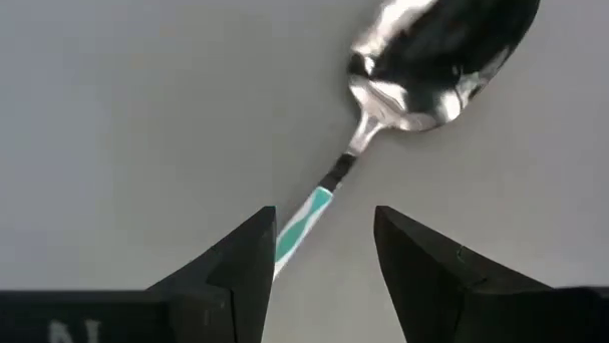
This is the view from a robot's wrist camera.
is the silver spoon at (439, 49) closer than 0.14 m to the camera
Yes
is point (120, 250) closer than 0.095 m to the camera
No
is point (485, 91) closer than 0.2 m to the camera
Yes
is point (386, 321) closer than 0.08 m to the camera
No
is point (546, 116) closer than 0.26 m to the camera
Yes
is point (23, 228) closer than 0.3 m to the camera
Yes
